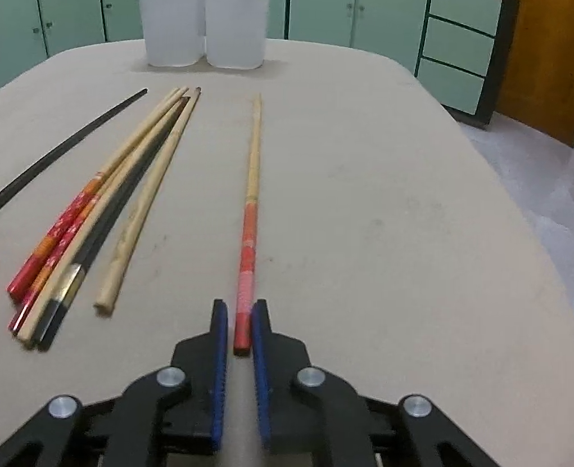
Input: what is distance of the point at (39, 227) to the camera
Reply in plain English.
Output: 15.2 cm from the camera.
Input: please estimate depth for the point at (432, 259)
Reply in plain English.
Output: It's roughly 16.8 cm from the lens.
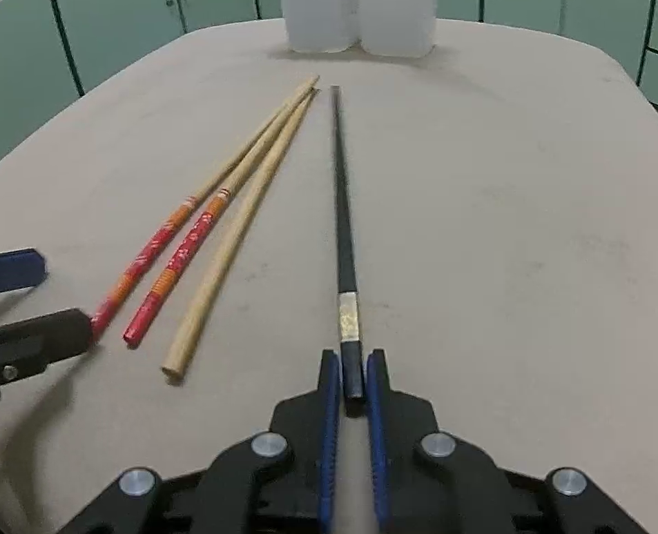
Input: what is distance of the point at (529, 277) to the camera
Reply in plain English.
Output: 15.0 cm from the camera.
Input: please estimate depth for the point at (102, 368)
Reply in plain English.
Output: It's roughly 14.0 cm from the lens.
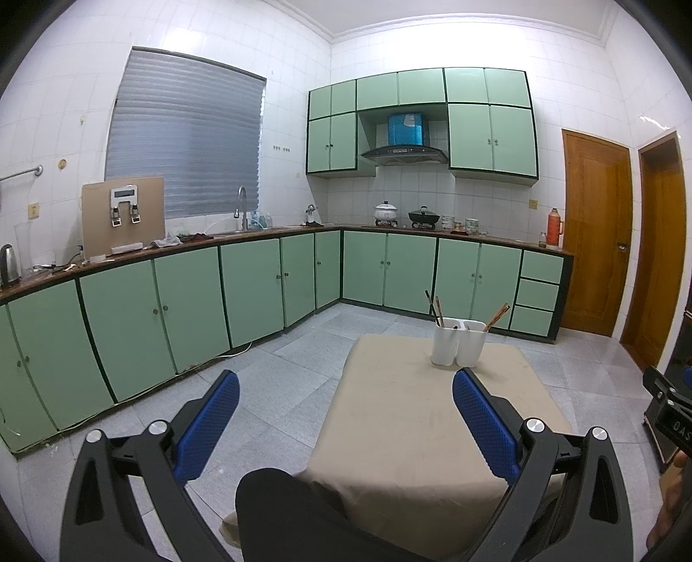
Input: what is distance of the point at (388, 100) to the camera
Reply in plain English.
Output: 202.4 cm from the camera.
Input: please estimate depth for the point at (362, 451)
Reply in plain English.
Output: It's roughly 43.0 cm from the lens.
